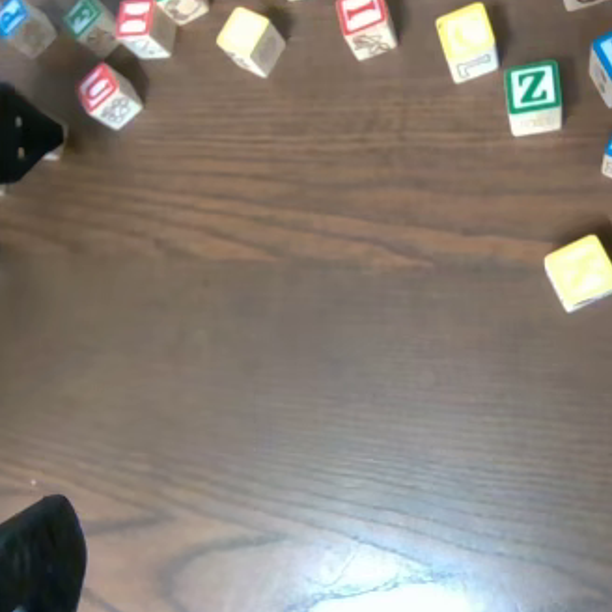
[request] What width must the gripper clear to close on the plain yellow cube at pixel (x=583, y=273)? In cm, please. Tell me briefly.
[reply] 3.1 cm or so.
